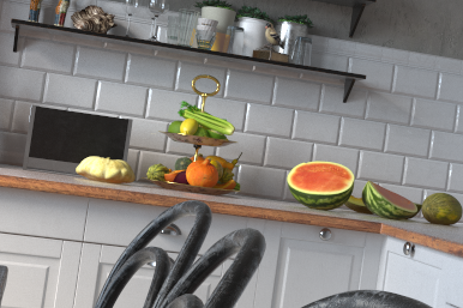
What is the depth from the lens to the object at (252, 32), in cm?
409.6
